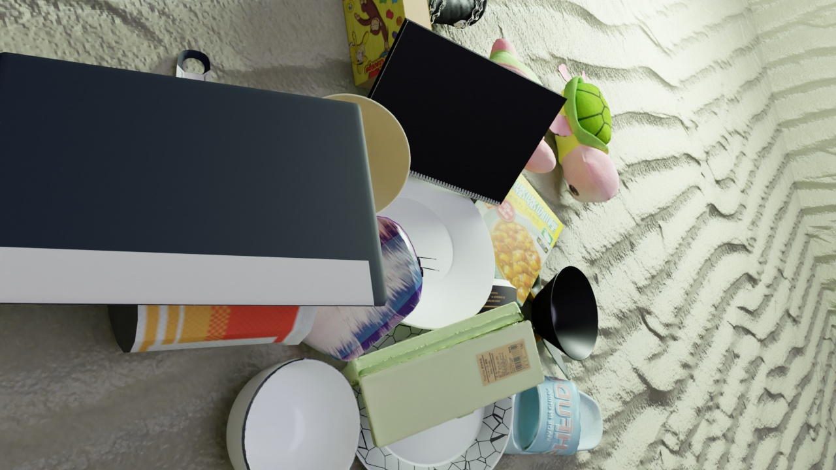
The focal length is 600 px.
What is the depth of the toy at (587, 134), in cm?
94.1
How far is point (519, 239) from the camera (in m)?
0.774
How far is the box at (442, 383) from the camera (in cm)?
58.9
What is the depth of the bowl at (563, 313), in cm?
80.2
